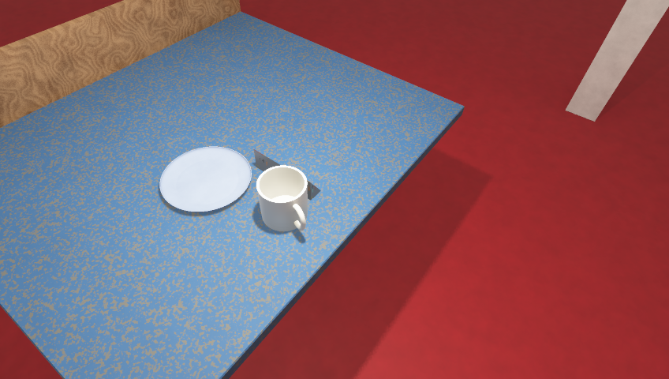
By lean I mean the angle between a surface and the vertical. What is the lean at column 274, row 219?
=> approx. 1°
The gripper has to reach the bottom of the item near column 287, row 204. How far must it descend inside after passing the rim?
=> approx. 8.0 centimeters
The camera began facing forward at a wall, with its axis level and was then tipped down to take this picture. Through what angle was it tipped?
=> approx. 48°
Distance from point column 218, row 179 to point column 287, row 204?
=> approx. 21.6 centimeters
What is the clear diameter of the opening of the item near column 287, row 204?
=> approx. 8.2 centimeters
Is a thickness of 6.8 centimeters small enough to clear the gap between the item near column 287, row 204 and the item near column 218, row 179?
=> no
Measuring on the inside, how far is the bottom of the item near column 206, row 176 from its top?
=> approx. 1.2 centimeters
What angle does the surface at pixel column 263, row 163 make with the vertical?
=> approx. 0°
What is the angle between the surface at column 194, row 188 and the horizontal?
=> approx. 0°
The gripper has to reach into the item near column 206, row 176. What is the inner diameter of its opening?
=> approx. 18.1 centimeters
